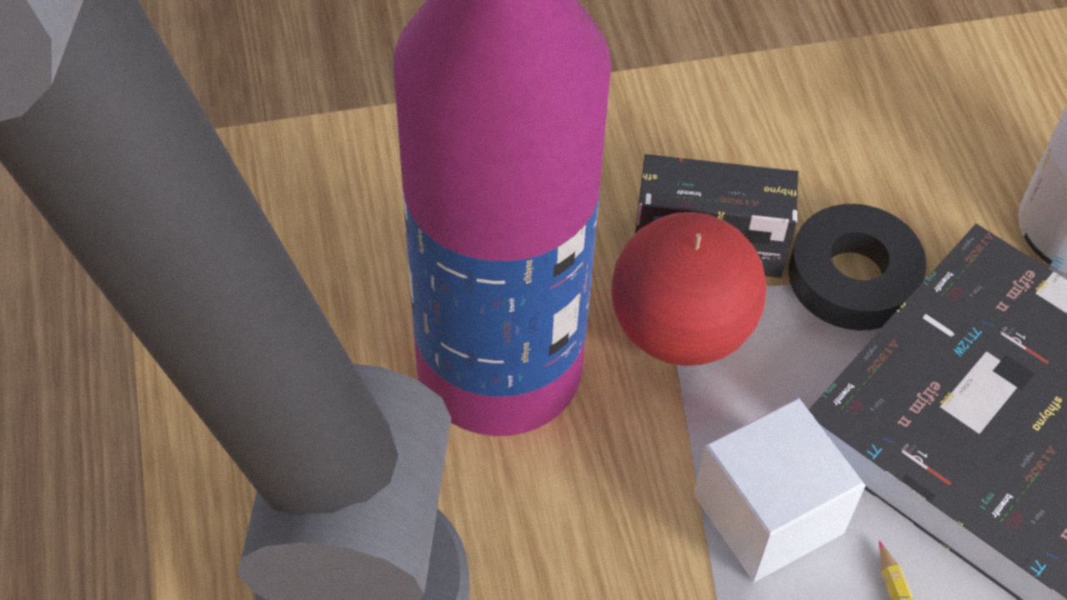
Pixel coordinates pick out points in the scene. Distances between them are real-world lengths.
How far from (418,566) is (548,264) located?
0.146 meters

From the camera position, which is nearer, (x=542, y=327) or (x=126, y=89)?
(x=126, y=89)

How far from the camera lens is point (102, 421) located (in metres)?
1.693

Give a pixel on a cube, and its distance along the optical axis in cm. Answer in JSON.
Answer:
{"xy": [777, 488], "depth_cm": 71.6}

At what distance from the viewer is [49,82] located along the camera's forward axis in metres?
0.378

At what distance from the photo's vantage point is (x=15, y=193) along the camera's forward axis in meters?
1.865

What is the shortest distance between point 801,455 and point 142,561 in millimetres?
1044

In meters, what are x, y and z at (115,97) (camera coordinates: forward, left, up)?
(0.419, 0.114, 0.055)

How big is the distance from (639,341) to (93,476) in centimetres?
103.1

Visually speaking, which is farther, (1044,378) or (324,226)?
(324,226)

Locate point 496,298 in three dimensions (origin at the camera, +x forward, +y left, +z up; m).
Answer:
(0.686, 0.017, 0.001)

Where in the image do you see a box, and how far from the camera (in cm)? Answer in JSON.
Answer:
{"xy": [725, 199], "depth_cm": 81.3}

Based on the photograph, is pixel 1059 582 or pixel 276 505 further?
pixel 1059 582

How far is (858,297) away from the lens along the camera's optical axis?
82.0 centimetres

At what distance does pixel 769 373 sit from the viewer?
2.671ft

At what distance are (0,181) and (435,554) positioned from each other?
1334mm

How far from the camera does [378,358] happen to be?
0.815 m

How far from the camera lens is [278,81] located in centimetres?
197.6

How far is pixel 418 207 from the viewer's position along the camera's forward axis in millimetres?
660
